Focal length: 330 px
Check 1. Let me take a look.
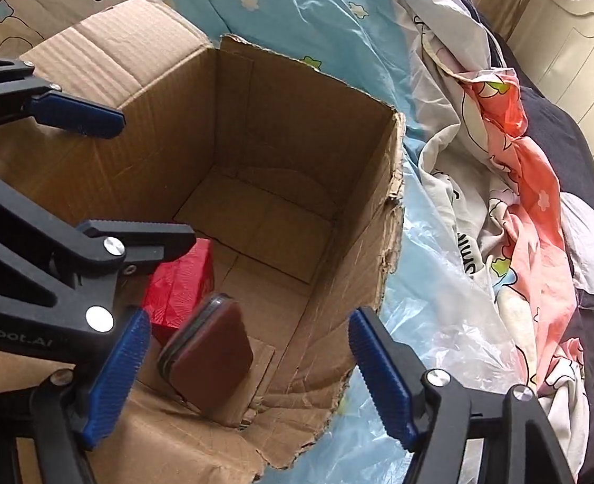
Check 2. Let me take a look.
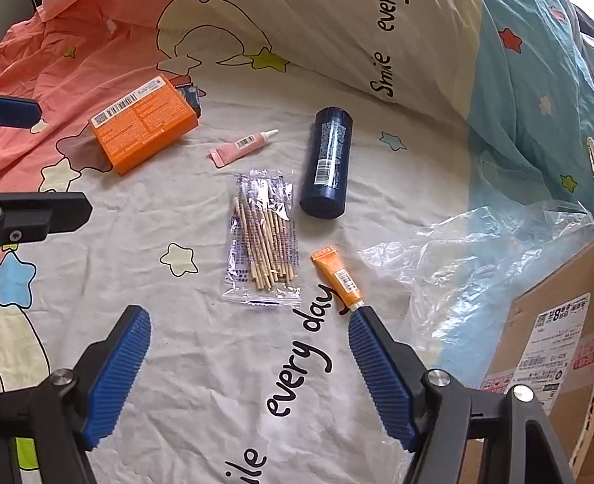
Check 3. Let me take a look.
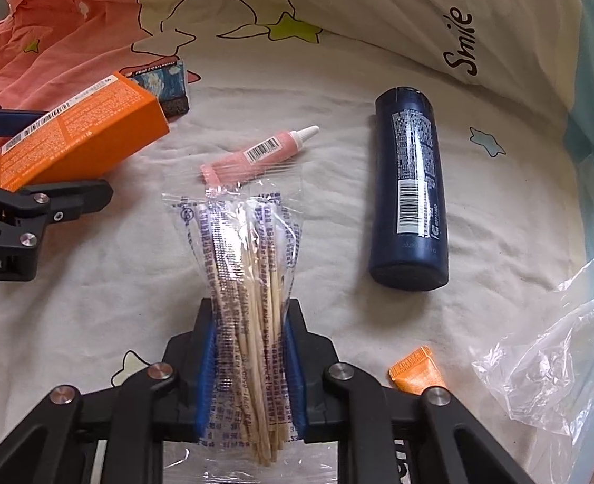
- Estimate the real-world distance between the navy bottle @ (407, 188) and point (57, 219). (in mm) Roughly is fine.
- Close to 169 mm.
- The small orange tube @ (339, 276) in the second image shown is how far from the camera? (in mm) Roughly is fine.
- Roughly 269 mm from the viewpoint.
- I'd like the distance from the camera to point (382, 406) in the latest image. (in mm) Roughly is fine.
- Estimated at 68 mm.
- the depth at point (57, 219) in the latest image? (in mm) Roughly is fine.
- Estimated at 116 mm.
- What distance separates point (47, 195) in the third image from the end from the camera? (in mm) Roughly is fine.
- Estimated at 132 mm.
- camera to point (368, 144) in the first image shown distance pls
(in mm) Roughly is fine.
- The depth is 256 mm.
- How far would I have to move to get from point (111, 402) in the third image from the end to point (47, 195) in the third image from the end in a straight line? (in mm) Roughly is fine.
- That's roughly 123 mm.
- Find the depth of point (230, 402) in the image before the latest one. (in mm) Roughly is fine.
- Looks like 217 mm.
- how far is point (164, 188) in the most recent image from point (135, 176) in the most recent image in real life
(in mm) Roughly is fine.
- roughly 24 mm
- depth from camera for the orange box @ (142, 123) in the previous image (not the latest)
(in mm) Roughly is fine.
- 284 mm.
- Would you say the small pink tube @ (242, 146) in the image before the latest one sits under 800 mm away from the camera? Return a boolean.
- true
